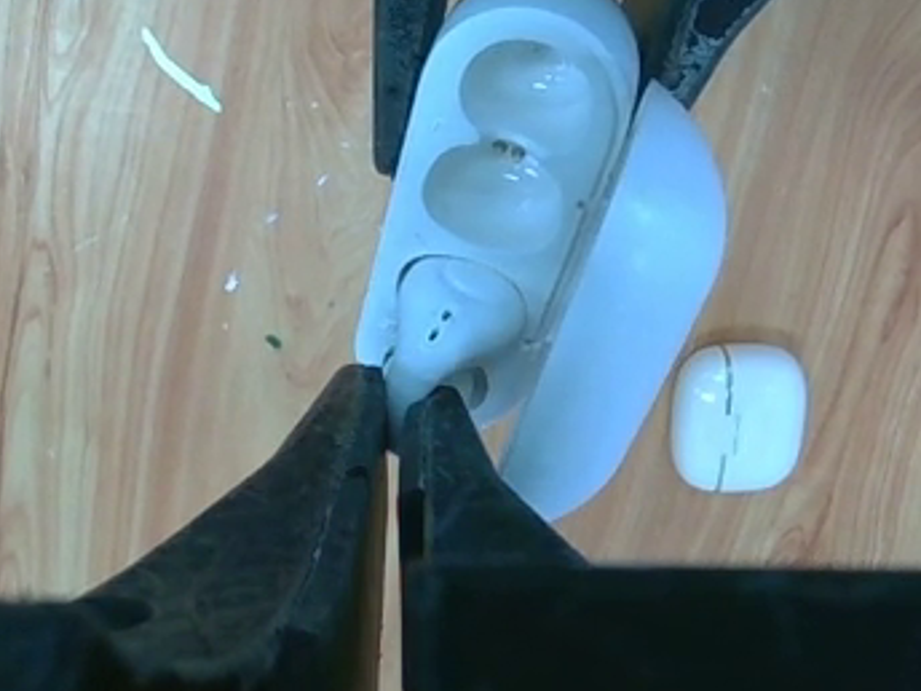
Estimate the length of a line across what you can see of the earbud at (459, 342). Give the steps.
Physical size ~ 1.3 cm
Opposite edges: (398, 332), (503, 350)
Size in pixels = sqrt((503 - 398)**2 + (350 - 332)**2) = 107 px
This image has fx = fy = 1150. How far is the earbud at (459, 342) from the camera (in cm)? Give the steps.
Distance from the camera = focal length * physical size / size in pixels = 1150 * 1.3 / 107 = 14.0 cm
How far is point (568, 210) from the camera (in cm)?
13.4
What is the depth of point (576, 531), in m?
0.426
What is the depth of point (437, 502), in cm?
10.1
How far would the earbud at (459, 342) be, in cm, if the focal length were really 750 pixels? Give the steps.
Distance from the camera = focal length * physical size / size in pixels = 750 * 1.3 / 107 = 9.1 cm
